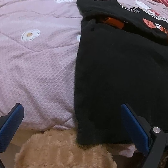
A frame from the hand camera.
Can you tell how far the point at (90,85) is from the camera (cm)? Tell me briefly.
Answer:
Close to 15.2 cm.
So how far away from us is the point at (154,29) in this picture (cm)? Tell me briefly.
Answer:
Its depth is about 29.5 cm.
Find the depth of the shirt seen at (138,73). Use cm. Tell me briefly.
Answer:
Looks like 17.4 cm.
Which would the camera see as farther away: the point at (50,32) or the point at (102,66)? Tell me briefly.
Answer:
The point at (50,32) is more distant.
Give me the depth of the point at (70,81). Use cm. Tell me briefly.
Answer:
Somewhere near 15.7 cm.
